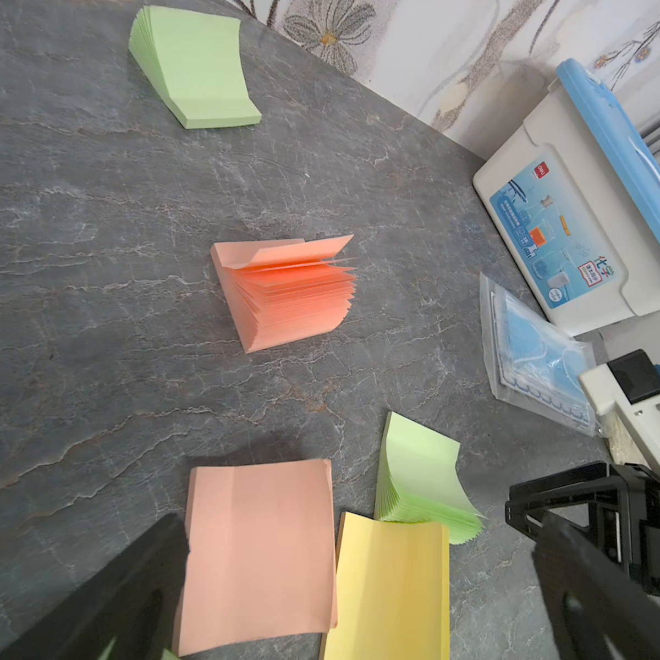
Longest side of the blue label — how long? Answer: It measures roughly 18 cm.
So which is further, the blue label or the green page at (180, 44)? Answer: Probably the blue label.
